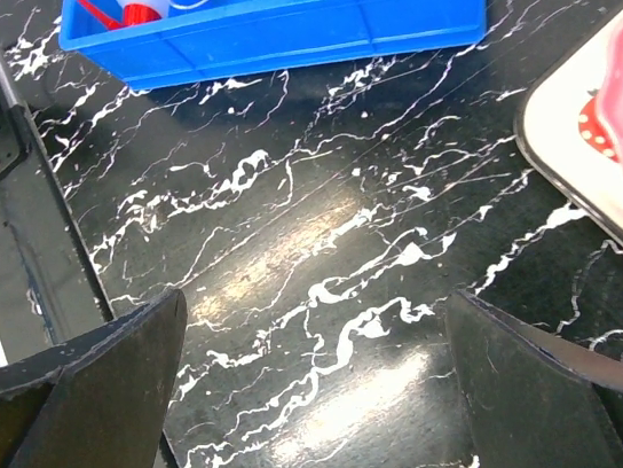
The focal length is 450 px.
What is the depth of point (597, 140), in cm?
30.6
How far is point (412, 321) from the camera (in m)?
0.330
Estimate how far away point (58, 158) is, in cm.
47.0
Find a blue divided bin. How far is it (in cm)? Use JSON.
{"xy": [258, 26], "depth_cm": 34.2}
